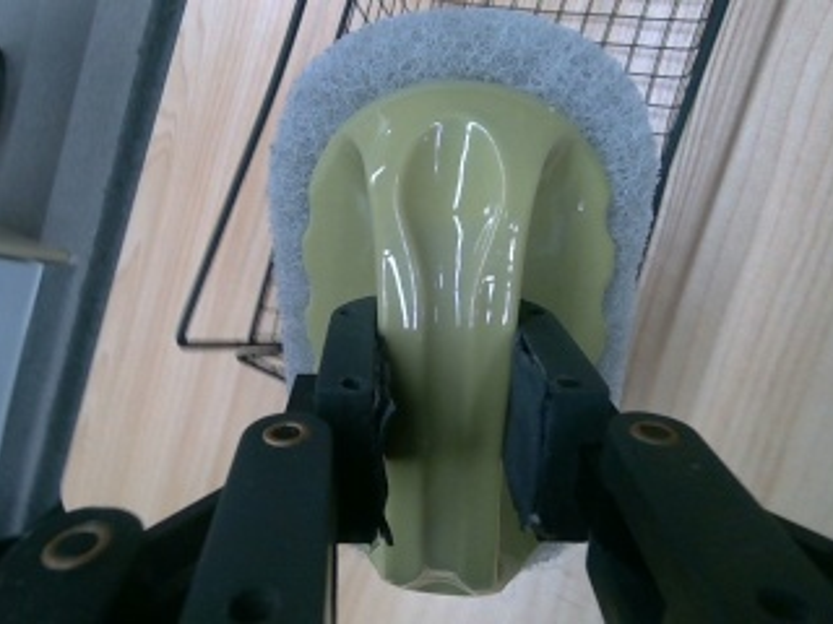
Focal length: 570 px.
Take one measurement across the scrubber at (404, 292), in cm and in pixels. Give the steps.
Physical size ≈ 8.8 cm
Edge pixels: (277, 275), (628, 322)
Apparent size = √((628 - 277)² + (322 - 275)²) = 354 px
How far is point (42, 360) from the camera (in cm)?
129.8
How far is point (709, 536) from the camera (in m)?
0.05
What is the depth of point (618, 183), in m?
0.11
